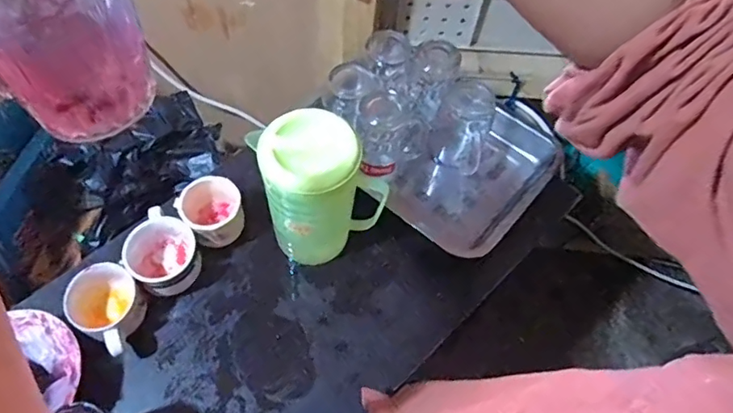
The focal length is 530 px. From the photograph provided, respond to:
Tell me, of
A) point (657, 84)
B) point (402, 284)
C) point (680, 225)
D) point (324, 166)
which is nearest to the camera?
point (657, 84)

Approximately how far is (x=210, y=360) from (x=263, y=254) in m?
0.150

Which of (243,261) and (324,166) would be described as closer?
(324,166)

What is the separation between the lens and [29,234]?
0.774 metres

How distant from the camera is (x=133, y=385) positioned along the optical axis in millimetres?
601

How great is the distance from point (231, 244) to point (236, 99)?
1.432ft

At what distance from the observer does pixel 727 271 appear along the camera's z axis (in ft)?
0.886

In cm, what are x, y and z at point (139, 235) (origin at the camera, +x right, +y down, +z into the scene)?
(-28.9, 3.6, 64.7)

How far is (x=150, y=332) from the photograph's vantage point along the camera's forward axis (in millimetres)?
639

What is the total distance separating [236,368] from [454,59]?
0.502 m

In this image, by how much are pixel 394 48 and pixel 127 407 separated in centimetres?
57.1

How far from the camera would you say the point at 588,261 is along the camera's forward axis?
1.983 ft

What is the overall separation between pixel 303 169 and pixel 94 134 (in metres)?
0.299

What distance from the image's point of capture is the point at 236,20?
89.2cm

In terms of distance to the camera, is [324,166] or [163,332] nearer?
[324,166]

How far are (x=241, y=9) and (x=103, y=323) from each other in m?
0.552

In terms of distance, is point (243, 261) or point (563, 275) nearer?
point (563, 275)

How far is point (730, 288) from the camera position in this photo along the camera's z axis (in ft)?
0.899

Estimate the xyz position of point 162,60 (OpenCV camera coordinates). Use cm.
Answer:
(-38.0, -27.2, 93.8)

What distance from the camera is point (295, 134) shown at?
552mm

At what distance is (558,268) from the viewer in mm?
624

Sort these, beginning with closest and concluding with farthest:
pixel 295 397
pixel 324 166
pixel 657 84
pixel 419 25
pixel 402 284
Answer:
pixel 657 84, pixel 324 166, pixel 295 397, pixel 402 284, pixel 419 25

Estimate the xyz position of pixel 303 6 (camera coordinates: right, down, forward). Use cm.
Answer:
(-10.6, -33.7, 86.2)
